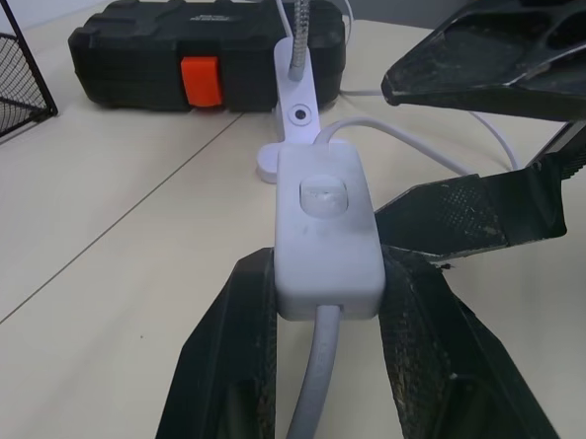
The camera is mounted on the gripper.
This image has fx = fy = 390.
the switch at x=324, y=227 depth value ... 87 millimeters
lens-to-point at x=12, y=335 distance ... 203 millimeters
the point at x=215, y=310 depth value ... 72 millimeters
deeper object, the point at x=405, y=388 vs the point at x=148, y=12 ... the point at x=148, y=12
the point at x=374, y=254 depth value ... 82 millimeters
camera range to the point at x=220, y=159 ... 313 millimeters
